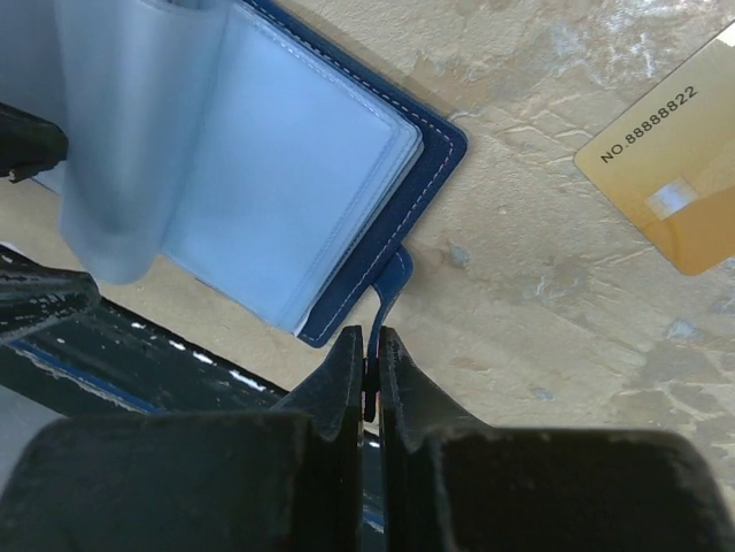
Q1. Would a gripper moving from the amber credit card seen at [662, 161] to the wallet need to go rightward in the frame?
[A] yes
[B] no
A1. [B] no

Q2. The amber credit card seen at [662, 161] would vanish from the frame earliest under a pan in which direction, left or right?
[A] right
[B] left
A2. [B] left

